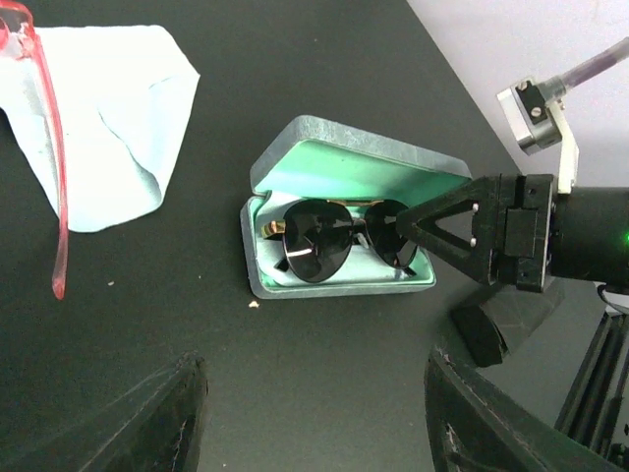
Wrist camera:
[INFO] red thin-framed sunglasses visible: true
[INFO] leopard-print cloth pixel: not in the image
[INFO] distance from the light blue cloth at pixel column 109, row 128 to pixel column 141, row 178 (millimetres): 38
